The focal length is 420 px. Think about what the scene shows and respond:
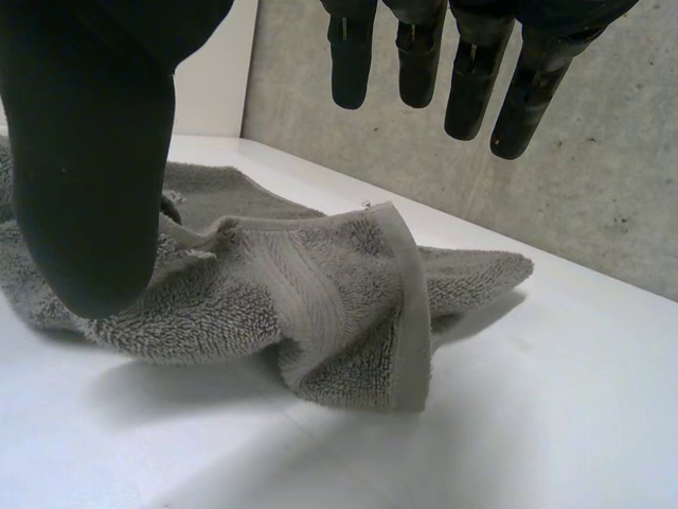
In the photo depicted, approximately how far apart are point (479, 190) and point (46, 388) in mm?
625

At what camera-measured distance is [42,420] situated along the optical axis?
0.173 m

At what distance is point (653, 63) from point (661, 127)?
0.262ft

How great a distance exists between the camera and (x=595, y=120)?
0.557 meters

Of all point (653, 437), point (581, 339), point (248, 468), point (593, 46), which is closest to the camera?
point (248, 468)

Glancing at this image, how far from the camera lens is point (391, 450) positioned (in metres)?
0.197

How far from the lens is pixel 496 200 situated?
25.83 inches

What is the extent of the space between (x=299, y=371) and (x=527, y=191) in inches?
21.24

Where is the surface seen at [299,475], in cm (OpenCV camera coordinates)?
(-1.5, 9.4, 17.4)

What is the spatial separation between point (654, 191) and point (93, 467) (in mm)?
644

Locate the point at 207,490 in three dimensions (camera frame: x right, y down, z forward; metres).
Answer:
(-0.050, 0.093, 0.161)

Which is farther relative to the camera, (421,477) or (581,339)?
(581,339)

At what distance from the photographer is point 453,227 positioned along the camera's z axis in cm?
63.3

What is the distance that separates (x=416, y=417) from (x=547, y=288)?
1.022ft

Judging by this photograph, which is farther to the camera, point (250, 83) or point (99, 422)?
point (250, 83)

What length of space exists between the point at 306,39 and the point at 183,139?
317 millimetres

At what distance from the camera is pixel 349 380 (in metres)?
0.214

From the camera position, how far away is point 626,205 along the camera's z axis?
55.0 cm

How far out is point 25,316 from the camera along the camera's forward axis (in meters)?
0.223

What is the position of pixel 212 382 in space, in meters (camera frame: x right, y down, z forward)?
(-0.062, 0.067, 0.212)

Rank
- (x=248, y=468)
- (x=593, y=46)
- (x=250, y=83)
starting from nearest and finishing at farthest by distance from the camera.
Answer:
(x=248, y=468) < (x=593, y=46) < (x=250, y=83)

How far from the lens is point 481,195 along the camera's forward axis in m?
0.669

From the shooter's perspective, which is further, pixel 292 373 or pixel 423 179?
pixel 423 179
